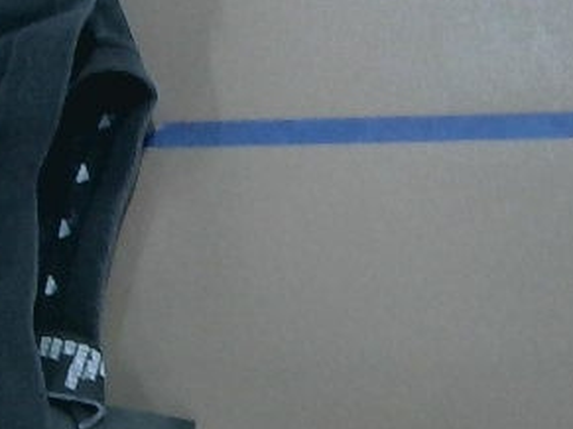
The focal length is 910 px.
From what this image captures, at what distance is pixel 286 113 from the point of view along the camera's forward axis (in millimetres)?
321

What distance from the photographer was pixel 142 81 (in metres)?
0.315

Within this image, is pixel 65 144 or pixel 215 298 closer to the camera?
pixel 215 298

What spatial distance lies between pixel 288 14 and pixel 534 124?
3.82 inches

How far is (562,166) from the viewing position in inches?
12.01

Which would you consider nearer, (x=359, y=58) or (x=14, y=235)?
(x=14, y=235)

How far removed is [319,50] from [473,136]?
2.50 inches

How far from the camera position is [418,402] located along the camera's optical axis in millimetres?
285

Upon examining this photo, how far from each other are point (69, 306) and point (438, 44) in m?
0.156

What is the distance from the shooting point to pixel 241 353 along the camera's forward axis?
0.296 meters

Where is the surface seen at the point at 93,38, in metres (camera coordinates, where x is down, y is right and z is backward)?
(-0.062, -0.068, -0.325)

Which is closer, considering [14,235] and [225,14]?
[14,235]

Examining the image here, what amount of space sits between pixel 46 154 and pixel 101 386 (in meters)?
0.080

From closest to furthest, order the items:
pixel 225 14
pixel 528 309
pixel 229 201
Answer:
pixel 528 309
pixel 229 201
pixel 225 14

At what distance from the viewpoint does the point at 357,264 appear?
0.989 ft

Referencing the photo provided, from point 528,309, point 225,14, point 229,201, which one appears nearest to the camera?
point 528,309

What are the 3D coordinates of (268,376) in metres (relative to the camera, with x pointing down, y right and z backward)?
(0.052, -0.006, -0.293)

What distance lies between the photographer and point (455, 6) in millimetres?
328

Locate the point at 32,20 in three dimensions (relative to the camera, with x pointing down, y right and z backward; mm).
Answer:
(-67, -88, -321)

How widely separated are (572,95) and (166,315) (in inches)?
6.21

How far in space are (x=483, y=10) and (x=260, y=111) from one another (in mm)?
88

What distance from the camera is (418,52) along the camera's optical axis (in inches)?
12.76

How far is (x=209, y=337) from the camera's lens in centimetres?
29.9
